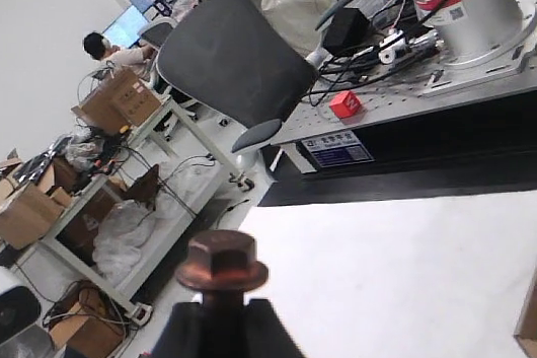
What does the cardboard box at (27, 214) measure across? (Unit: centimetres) about 20.7 cm
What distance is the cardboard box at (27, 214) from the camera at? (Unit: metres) about 2.082 m
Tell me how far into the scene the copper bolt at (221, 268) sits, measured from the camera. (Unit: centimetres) about 9.5 cm
